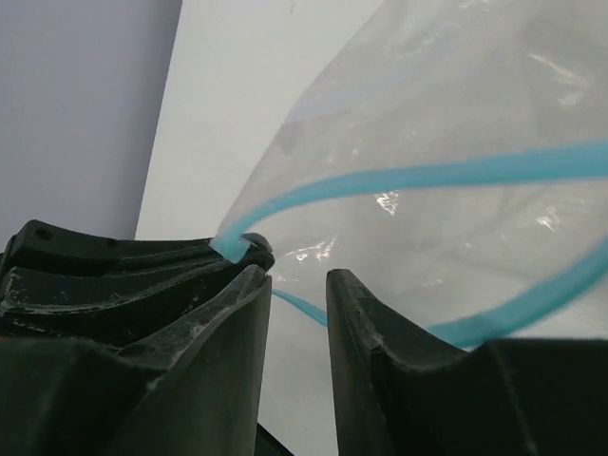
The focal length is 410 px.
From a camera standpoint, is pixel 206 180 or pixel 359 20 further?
pixel 206 180

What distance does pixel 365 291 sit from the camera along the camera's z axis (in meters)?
0.12

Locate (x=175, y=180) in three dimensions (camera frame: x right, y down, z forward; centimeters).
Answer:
(-18.4, -6.7, 58.5)

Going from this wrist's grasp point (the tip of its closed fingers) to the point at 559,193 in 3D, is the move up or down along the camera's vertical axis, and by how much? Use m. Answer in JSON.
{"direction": "up", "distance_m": 0.039}

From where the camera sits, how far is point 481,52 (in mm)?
294

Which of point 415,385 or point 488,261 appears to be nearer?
point 415,385

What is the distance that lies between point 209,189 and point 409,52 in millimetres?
296

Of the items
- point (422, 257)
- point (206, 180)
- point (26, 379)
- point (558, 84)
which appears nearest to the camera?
point (26, 379)

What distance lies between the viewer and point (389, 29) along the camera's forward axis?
35.2cm

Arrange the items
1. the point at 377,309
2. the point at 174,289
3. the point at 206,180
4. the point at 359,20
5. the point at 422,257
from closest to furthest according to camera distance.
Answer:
the point at 377,309 → the point at 174,289 → the point at 422,257 → the point at 359,20 → the point at 206,180

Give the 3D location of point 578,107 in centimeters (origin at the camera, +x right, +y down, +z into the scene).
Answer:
(16.9, -7.4, 25.0)

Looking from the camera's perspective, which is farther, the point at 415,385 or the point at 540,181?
the point at 540,181

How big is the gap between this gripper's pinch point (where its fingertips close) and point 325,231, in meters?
0.24

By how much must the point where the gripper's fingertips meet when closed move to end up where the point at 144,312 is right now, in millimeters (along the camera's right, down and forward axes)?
(-75, 23, 50)

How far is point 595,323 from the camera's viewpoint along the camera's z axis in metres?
0.23

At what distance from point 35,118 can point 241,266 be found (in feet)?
1.68

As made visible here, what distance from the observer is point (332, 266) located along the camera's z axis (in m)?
0.37

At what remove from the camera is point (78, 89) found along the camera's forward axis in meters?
0.59

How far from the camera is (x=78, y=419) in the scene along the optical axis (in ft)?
0.12

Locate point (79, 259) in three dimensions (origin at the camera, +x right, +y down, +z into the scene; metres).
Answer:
(-0.112, 0.016, 0.204)

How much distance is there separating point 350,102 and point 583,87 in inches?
7.23

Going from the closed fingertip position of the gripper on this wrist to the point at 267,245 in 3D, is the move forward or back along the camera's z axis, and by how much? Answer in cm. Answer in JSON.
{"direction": "forward", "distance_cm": 8.0}

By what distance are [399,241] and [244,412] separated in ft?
0.79

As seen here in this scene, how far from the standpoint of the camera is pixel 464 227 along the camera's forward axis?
11.51 inches

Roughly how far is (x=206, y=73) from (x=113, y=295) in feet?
1.42

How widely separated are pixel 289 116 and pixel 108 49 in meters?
0.36

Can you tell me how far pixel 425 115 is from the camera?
321 millimetres
